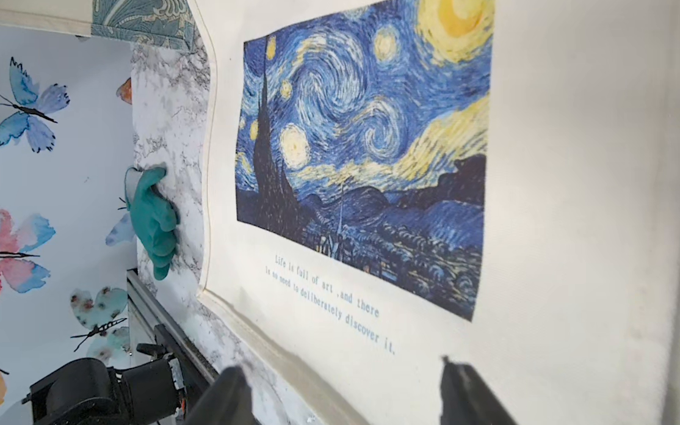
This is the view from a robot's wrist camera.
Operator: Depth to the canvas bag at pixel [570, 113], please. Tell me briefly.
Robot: 15.0 centimetres or so.
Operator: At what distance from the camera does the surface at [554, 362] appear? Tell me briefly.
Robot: Looks like 16.8 centimetres.
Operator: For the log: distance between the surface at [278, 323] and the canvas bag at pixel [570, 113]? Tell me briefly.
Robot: I get 24.8 centimetres.
